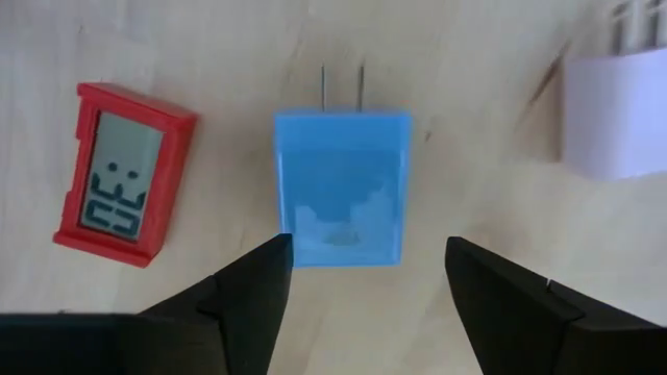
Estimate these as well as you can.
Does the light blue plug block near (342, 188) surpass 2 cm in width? Yes
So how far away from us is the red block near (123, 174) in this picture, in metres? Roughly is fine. 0.12
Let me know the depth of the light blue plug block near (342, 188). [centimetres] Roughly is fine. 11
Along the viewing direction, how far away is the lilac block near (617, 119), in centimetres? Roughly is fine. 12
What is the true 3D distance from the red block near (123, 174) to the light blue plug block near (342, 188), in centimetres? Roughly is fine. 8
